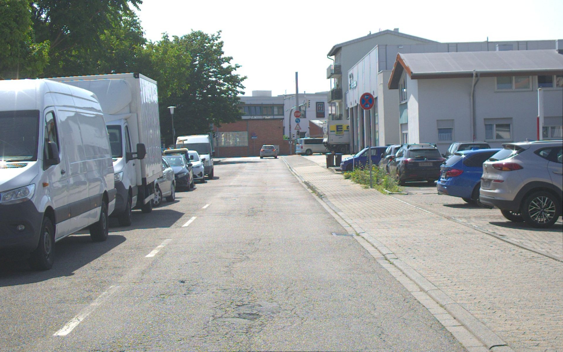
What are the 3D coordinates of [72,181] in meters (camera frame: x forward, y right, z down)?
(14.10, -2.91, 0.12)

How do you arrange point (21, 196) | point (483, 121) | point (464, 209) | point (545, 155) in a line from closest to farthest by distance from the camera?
point (21, 196)
point (545, 155)
point (464, 209)
point (483, 121)

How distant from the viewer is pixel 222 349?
27.1ft

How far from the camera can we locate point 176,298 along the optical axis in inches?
437

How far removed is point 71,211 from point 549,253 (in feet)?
22.3

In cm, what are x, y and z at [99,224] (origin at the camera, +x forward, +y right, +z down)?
(1606, -287, 83)

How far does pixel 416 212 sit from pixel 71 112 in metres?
10.5

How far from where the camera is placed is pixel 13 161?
43.6 ft

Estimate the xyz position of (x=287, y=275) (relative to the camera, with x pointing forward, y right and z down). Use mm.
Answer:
(12950, 106, 1320)

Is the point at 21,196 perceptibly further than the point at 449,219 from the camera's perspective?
No

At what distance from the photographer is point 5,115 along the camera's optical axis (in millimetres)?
13598

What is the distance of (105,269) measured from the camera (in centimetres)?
1399

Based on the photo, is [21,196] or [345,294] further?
[21,196]

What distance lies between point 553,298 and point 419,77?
49961mm

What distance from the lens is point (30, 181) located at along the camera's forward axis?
12600 millimetres

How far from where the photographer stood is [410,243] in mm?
16848

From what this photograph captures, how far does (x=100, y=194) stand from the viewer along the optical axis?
1612 cm

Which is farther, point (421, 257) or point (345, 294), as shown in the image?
point (421, 257)

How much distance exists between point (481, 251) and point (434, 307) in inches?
205

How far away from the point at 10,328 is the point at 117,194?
842cm

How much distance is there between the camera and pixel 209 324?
30.7 feet

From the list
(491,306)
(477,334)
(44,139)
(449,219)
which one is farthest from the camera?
(449,219)

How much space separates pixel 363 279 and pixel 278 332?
3.65 m
